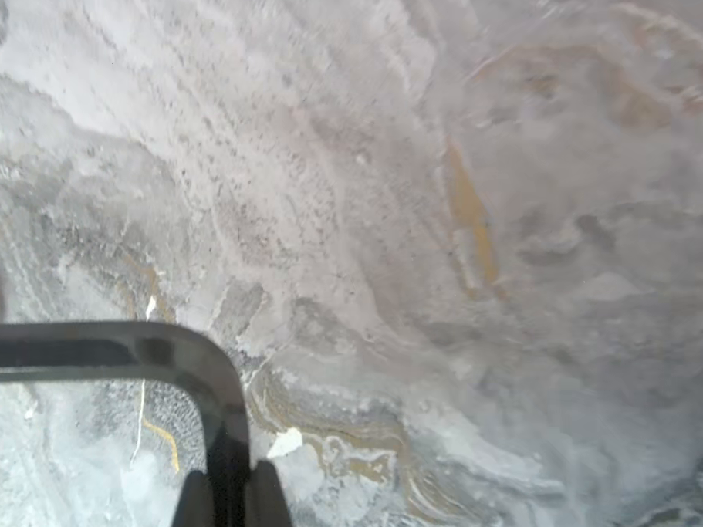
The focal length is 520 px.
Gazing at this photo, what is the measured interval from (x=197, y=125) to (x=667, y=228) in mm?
164

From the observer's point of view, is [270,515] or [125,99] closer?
[270,515]

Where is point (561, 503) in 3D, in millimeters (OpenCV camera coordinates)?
(62, 70, 197)

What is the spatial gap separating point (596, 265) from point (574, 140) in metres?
0.040

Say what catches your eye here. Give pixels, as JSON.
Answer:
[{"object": "black hex key", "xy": [103, 351]}]

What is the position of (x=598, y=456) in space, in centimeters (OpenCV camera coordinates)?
(7.4, 5.6, 20.0)

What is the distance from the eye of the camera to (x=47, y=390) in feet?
0.543

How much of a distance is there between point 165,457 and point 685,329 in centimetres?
17.6

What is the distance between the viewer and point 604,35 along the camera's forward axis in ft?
0.676

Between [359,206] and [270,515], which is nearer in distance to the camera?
[270,515]

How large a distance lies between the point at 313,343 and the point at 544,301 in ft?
0.257

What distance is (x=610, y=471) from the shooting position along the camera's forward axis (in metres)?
0.200

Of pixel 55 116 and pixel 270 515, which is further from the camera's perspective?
pixel 55 116

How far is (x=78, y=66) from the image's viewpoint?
0.557ft

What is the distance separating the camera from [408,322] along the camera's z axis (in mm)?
190

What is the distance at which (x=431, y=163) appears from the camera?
19.3 centimetres

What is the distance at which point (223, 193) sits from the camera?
0.179 metres

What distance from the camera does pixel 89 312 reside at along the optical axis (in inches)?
6.64
